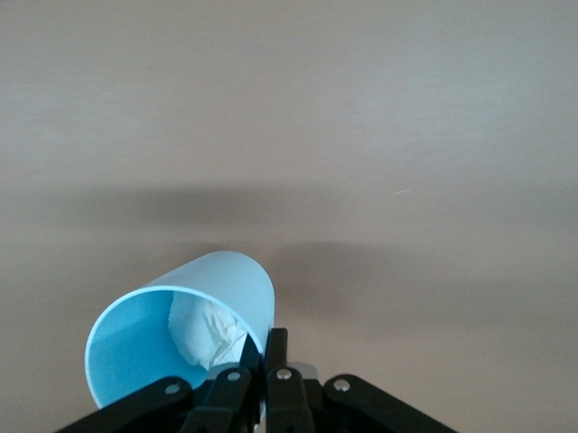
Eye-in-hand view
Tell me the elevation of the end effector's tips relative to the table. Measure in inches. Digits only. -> 4.5
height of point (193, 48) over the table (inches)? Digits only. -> 0.0
